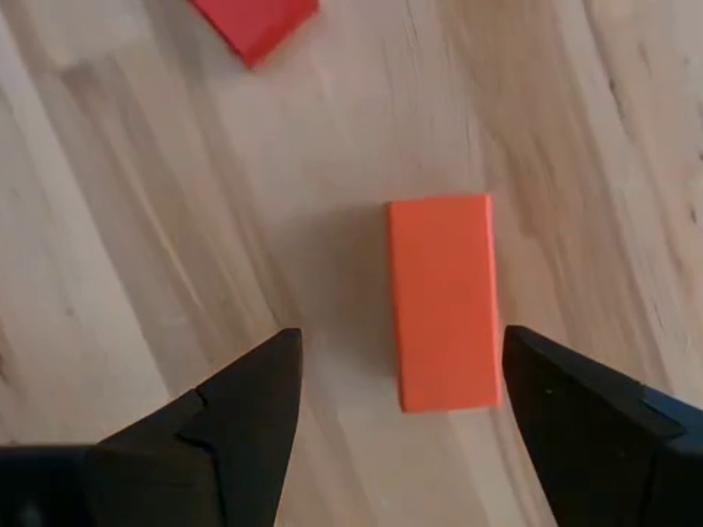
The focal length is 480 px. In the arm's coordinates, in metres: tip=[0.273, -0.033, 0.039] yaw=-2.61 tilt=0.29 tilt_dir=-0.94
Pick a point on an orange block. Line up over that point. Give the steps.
Orange block: at (443, 302)
Going straight down, the gripper lands at: (405, 326)
Error right in the picture ≈ 0.011 m
Error up in the picture ≈ 0.006 m
Picture right, in the arm's axes = (cos(yaw), sin(yaw)) = (cos(-2.61), sin(-2.61)) = (-0.862, -0.507)
Picture up, in the arm's axes = (-sin(yaw), cos(yaw)) = (0.507, -0.862)
Move = error right · picture right + error up · picture up = 0.011 · (-0.862, -0.507) + 0.006 · (0.507, -0.862) = (-0.006, -0.011) m
New position = tip + move = (0.273, -0.033) + (-0.006, -0.011) = (0.267, -0.044) m
Length of the move = √((-0.006)² + (-0.011)²) = 0.013 m
Lined up before the move (within 0.02 m)? 0.013 < 0.02, so yes
